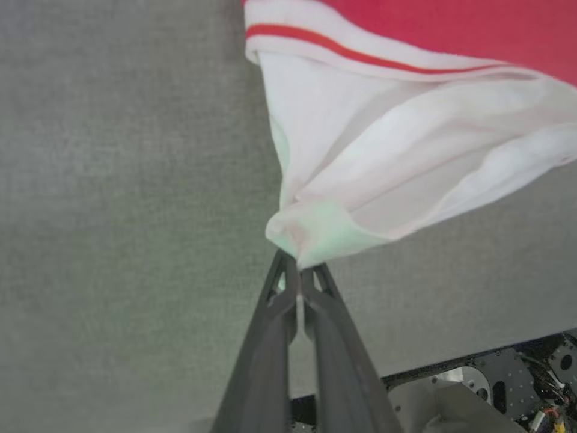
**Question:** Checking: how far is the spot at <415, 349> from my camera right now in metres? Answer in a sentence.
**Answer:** The depth is 0.173 meters.

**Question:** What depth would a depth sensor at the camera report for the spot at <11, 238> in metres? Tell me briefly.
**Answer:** 0.141 meters or so.

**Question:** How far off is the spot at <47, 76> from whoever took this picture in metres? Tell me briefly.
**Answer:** 0.135 meters, roughly.

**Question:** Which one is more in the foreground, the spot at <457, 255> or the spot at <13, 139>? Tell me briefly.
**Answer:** Closer: the spot at <13, 139>

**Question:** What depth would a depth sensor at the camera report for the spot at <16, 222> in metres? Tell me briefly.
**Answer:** About 0.140 meters from the camera.

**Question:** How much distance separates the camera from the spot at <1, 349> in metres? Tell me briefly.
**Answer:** 0.148 meters.

